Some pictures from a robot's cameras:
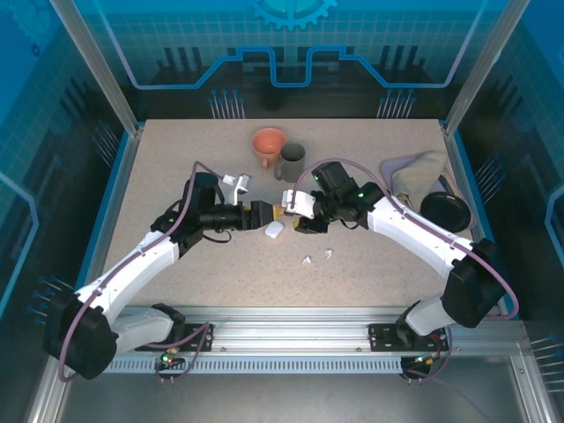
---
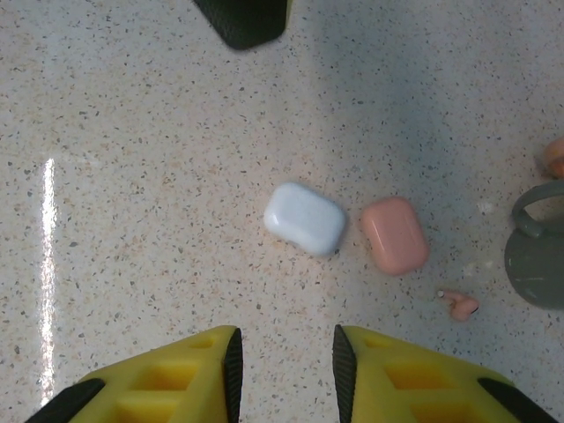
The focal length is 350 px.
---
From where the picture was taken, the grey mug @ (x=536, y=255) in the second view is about 27 centimeters away.
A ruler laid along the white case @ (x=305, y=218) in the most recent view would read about 6 centimeters.
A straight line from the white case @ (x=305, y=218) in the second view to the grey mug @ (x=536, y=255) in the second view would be 18 centimeters long.
